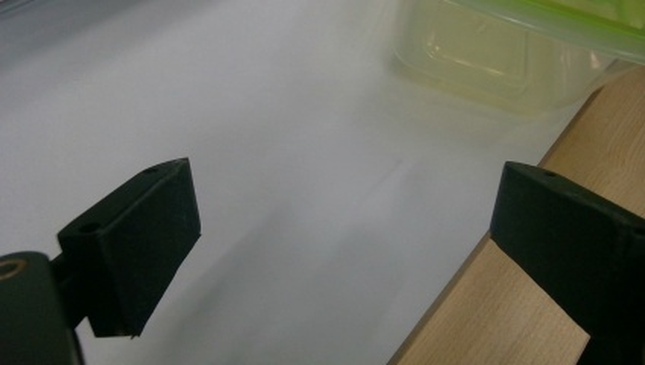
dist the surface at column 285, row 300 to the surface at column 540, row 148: 13.3 centimetres
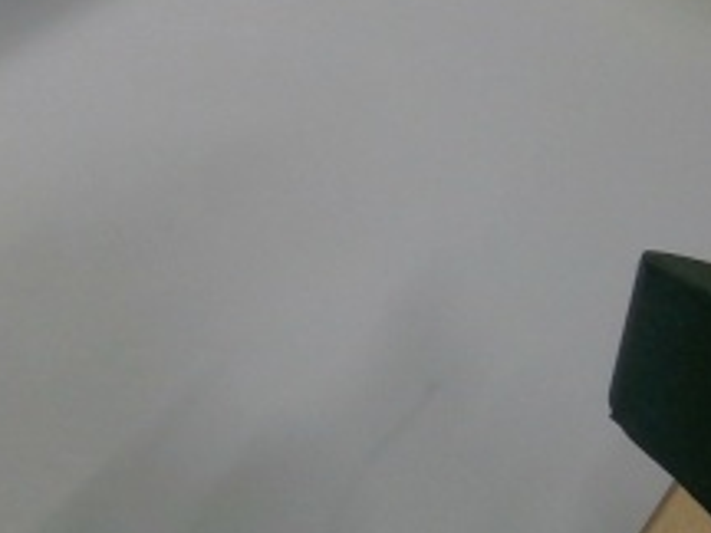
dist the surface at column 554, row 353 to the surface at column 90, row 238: 10.4 centimetres
